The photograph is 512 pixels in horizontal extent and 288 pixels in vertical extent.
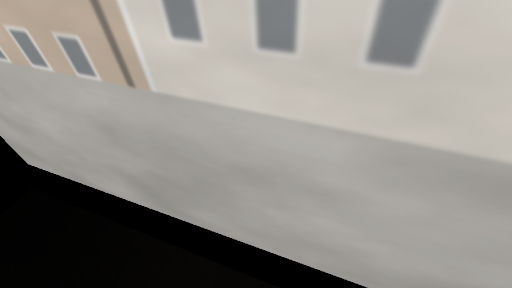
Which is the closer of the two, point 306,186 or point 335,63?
point 335,63

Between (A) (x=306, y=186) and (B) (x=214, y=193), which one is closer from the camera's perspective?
(A) (x=306, y=186)

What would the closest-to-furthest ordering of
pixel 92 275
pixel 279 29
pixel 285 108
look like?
pixel 279 29
pixel 285 108
pixel 92 275

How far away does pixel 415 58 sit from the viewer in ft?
2.712

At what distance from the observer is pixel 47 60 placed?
5.150ft

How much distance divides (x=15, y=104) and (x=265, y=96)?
7.255ft

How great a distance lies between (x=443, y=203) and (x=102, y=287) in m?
2.299

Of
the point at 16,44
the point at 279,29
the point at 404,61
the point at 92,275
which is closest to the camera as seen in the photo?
the point at 404,61

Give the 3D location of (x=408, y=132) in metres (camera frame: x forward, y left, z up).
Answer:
(1.006, -0.573, 0.043)

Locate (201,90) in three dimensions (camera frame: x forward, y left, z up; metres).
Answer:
(1.264, 0.257, 0.252)

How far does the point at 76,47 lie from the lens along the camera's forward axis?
1.393 meters

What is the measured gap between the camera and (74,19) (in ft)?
4.141

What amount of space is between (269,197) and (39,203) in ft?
7.840

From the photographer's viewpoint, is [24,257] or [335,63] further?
[24,257]

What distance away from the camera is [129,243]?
225.5 cm

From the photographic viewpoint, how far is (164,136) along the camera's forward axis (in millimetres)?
1648

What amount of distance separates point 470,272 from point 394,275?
1.409 feet

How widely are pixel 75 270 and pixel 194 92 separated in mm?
1876

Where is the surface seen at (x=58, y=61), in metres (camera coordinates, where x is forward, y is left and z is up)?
(1.535, 1.132, 0.473)

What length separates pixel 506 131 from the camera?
2.859 ft

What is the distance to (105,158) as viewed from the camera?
2.198m

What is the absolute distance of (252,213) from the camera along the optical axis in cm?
189.0

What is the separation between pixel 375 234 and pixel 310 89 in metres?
0.982
